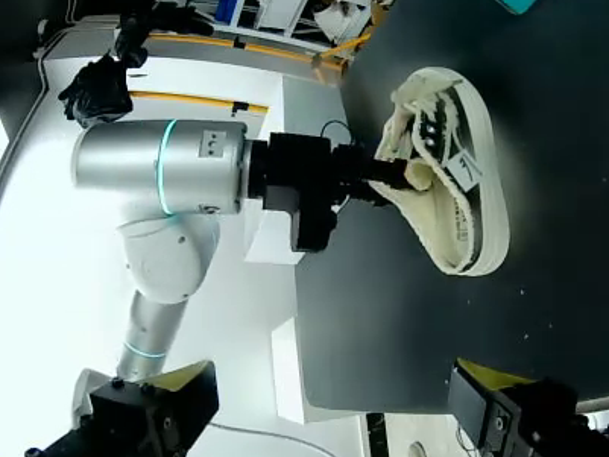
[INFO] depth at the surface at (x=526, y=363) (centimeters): 21.9
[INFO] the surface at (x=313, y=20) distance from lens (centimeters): 242.1
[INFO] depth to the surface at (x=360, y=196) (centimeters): 36.2
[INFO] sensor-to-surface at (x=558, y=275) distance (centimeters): 20.5
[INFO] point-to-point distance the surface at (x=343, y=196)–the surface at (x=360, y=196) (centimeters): 2.5
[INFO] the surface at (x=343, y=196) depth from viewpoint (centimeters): 34.9
